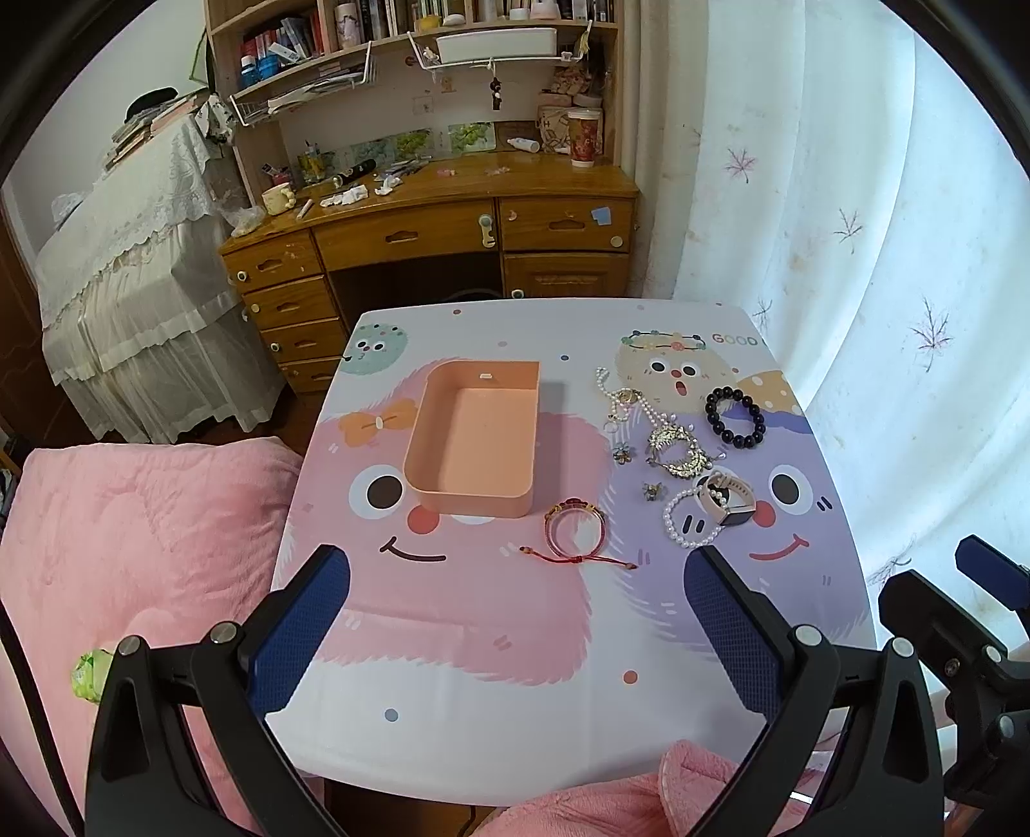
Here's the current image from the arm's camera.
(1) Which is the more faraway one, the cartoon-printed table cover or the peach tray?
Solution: peach tray
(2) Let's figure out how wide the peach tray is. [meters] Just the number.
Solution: 0.136
